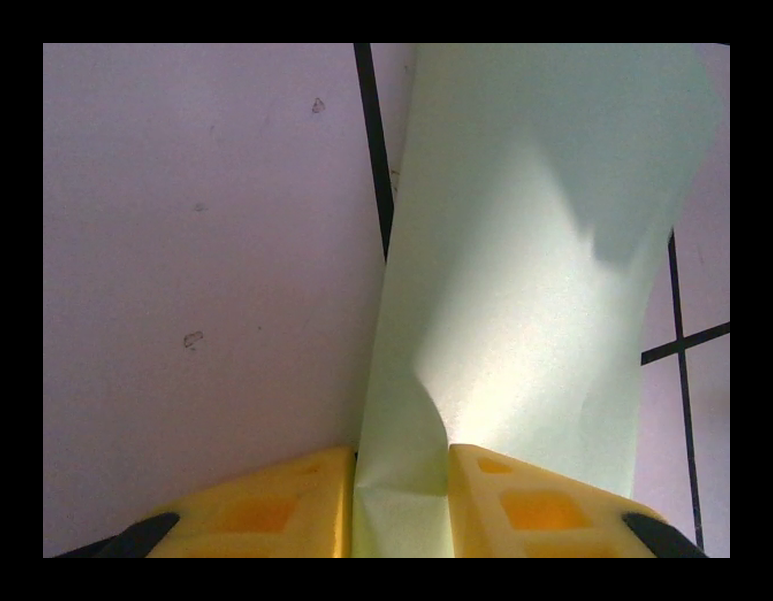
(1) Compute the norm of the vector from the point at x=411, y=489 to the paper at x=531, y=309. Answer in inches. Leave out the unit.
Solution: 2.0
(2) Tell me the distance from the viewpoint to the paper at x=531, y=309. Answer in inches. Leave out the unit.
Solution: 4.4
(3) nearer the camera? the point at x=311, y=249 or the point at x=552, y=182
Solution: point at x=311, y=249
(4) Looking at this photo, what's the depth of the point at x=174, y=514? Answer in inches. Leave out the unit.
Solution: 2.5
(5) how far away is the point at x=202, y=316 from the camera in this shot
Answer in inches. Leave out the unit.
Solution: 3.1
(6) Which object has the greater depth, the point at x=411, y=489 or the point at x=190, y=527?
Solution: point at x=411, y=489
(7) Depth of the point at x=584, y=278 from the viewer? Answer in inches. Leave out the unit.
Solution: 4.7
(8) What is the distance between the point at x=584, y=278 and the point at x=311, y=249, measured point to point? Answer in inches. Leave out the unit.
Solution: 2.9
